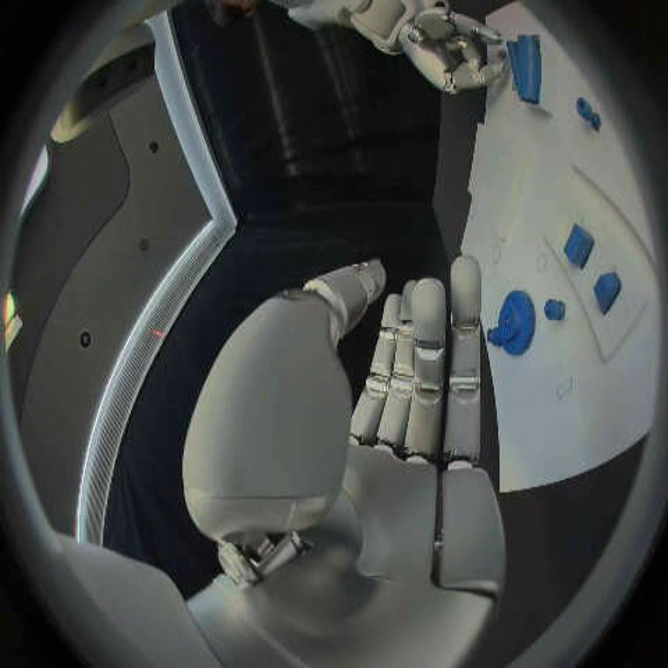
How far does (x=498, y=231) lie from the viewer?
18.6 centimetres

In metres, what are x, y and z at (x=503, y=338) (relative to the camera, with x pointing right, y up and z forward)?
(0.205, -0.005, 0.179)

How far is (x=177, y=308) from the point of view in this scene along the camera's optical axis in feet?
3.267

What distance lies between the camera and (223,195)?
118.9 cm

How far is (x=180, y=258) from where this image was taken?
102.3 cm

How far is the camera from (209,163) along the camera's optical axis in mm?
1036

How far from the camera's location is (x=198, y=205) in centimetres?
106.3

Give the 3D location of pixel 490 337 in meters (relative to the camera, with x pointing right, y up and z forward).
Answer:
(0.200, -0.004, 0.198)

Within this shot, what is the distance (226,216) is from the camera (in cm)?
125.0

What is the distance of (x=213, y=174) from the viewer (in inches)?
42.85

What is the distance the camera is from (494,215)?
19.1 cm
